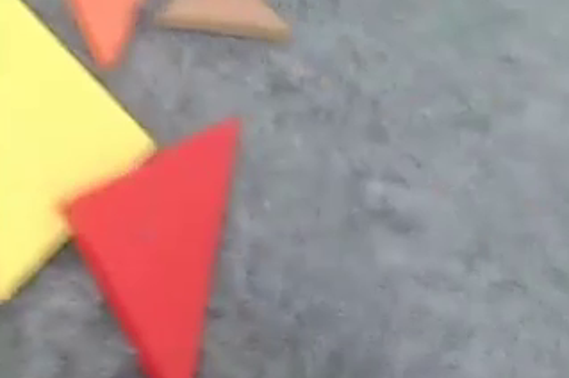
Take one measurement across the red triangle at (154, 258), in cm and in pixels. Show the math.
Physical size ≈ 4.3 cm
Edge pixels: (78, 245), (215, 269)
Apparent size = sqrt((215 - 78)^2 + (269 - 245)^2) = 139 px
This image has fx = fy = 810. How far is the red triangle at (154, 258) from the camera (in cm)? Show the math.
Depth = focal length * physical size / apparent size = 810 * 4.3 / 139 = 25.1 cm
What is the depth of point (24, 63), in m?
0.230
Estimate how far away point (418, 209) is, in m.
0.309
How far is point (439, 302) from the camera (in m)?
0.307
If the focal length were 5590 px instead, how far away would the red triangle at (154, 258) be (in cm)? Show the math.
Depth = focal length * physical size / apparent size = 5590 * 4.3 / 139 = 172.9 cm
